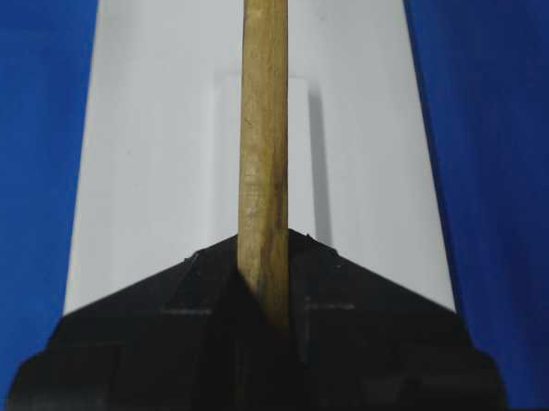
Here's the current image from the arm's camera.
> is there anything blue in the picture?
yes, there's a blue surface showing on both the left and right sides.
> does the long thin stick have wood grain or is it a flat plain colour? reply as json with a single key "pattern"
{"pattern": "wood grain"}
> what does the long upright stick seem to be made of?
it looks like it's made of wood.
> Am I right that the spot at x=86, y=238 is closer to the camera than the spot at pixel x=263, y=150, or not? Write 1 for yes and 0 for no.
0
